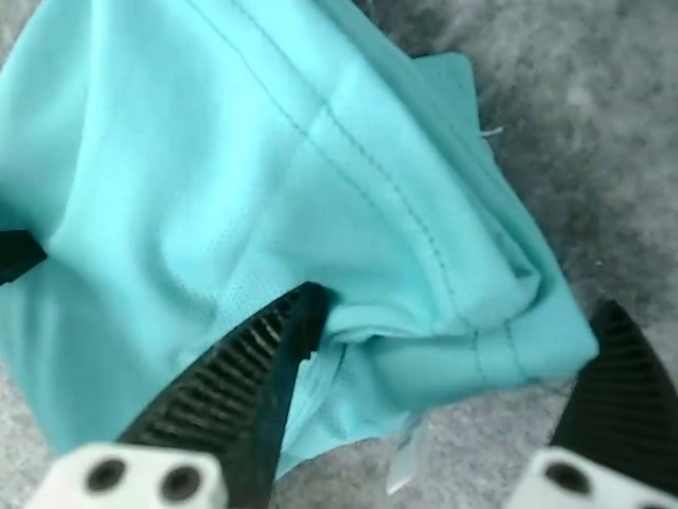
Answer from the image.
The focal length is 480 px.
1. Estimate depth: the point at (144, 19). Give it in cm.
11.8 cm
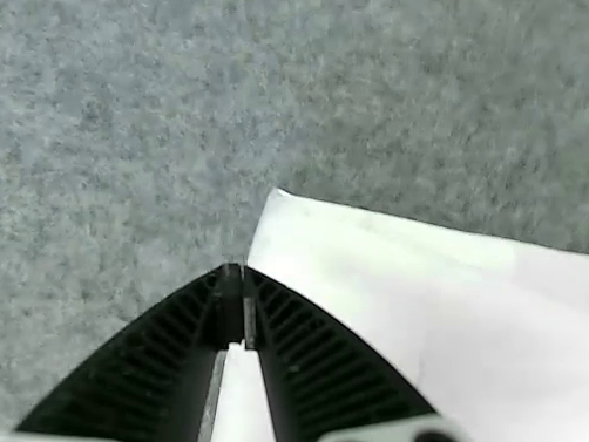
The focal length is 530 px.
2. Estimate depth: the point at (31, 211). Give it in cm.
17.4 cm
